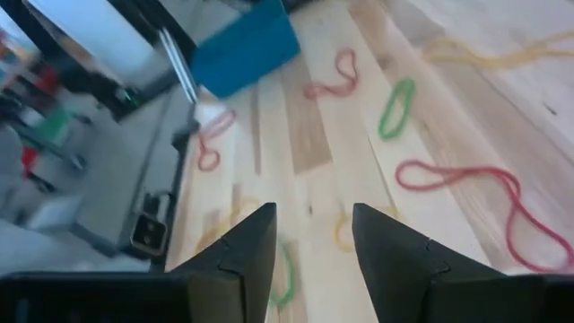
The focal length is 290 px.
Should you shift left or right to be lined up with the teal-blue bin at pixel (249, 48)?
Left.

Quick one: depth of the teal-blue bin?
Around 45.3cm.

how far up or down should you move the gripper, in its own frame, to line up on the teal-blue bin?
6.3cm up in the wrist view.

